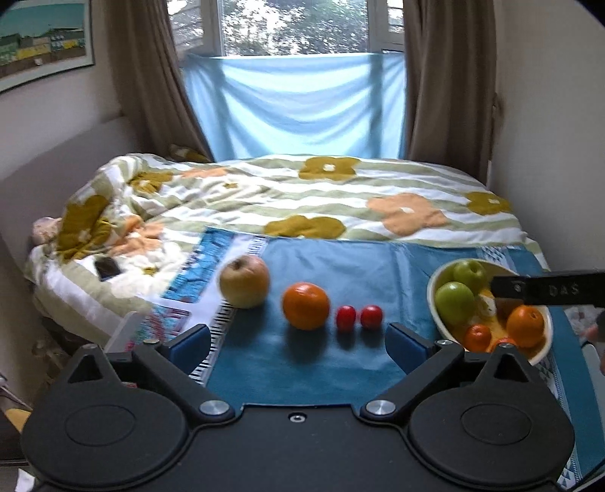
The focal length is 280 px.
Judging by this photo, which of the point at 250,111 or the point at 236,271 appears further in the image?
the point at 250,111

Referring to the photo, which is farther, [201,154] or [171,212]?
[201,154]

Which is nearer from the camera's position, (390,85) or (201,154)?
(390,85)

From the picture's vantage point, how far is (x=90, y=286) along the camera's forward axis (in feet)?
2.316

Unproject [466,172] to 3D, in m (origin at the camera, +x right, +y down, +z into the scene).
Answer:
(0.988, -0.530, 1.385)

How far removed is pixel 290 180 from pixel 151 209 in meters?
0.614

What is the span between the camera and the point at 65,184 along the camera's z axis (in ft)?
3.205

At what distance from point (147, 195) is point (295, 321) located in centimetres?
107.0

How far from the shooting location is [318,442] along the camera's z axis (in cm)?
5.2

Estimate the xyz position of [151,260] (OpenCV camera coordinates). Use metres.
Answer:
(-0.475, -0.007, 0.830)

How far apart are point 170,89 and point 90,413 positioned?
1.838 meters

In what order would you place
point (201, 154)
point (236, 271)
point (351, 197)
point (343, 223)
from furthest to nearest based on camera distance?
point (201, 154) → point (351, 197) → point (343, 223) → point (236, 271)

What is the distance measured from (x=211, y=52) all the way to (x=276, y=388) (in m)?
1.809

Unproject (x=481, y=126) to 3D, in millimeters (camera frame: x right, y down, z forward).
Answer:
(1014, -749, 1181)

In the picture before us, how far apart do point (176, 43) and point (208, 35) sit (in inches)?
9.05

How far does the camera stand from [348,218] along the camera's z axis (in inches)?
36.18

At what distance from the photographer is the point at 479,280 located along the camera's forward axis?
334 millimetres

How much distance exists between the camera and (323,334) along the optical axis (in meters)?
0.349

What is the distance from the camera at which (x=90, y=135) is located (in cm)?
110.1

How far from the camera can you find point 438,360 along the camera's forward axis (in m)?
0.083

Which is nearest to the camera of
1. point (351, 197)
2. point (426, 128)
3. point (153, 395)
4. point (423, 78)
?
point (153, 395)

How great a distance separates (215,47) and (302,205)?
1230 millimetres

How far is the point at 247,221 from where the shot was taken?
3.176ft
